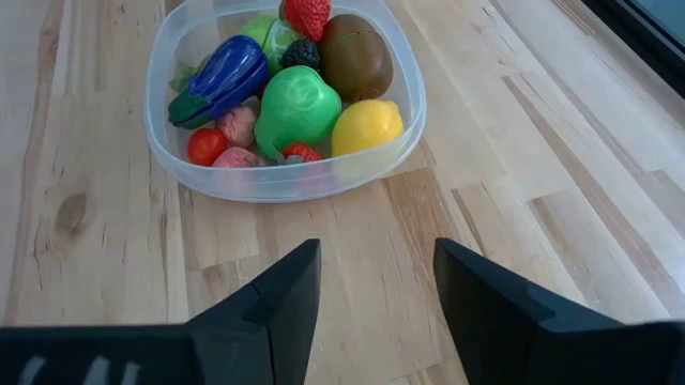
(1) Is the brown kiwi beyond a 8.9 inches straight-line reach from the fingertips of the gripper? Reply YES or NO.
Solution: NO
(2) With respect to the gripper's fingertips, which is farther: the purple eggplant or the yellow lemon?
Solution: the purple eggplant
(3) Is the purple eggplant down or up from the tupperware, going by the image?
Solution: up
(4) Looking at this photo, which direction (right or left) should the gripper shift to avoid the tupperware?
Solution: right
